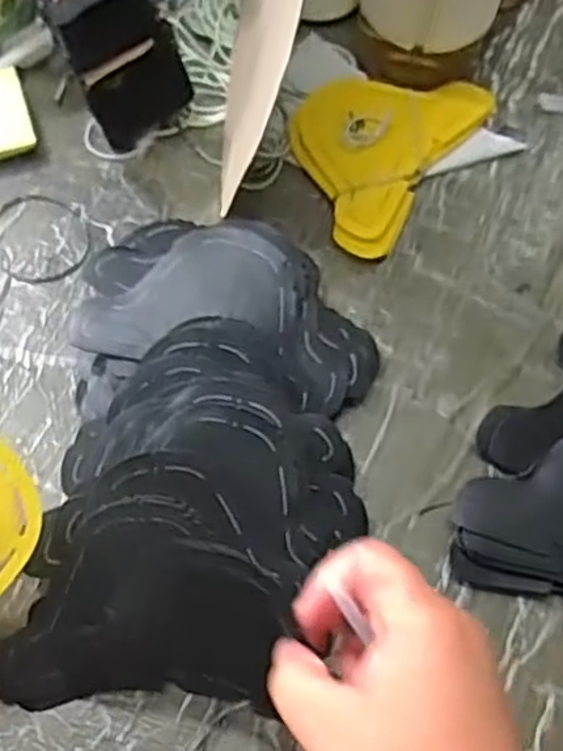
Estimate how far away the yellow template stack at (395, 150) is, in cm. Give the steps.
Edge pixels: (291, 117), (492, 115)
Actual size ≈ 12.1 cm
Size in pixels = √((492 - 291)² + (117 - 115)²) = 201 px
Focal length ≈ 790 px
Distance = focal length × actual size / size in pixels = 790 × 12.1 / 201 = 47.6 cm
